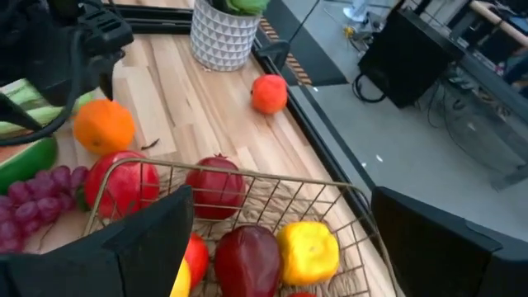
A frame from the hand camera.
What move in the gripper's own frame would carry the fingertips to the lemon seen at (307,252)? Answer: 41 mm to the right / 164 mm down / 152 mm forward
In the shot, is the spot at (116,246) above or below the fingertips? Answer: below
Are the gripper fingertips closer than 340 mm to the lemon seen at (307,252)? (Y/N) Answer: Y
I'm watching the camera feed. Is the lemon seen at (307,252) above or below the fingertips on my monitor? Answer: below
